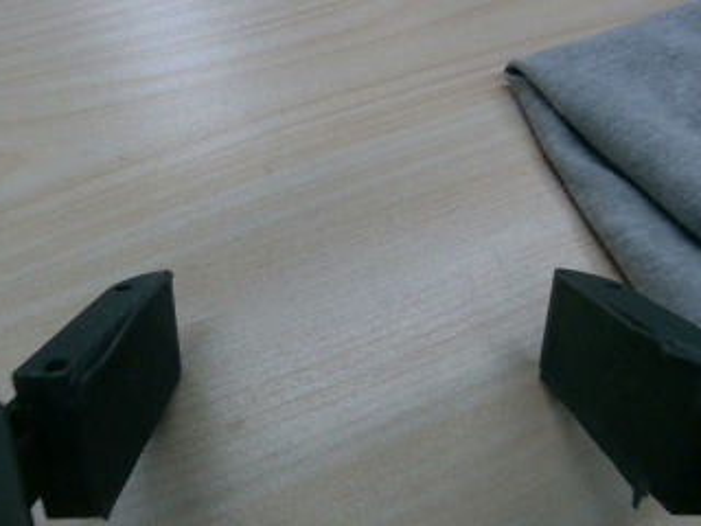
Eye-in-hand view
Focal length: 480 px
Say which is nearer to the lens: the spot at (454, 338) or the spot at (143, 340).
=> Between the spot at (454, 338) and the spot at (143, 340), the one closer to the camera is the spot at (143, 340).
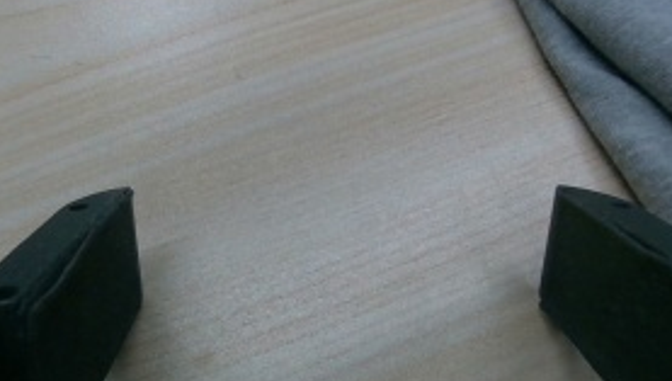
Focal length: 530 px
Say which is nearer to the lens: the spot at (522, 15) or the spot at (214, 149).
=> Between the spot at (522, 15) and the spot at (214, 149), the one closer to the camera is the spot at (214, 149).
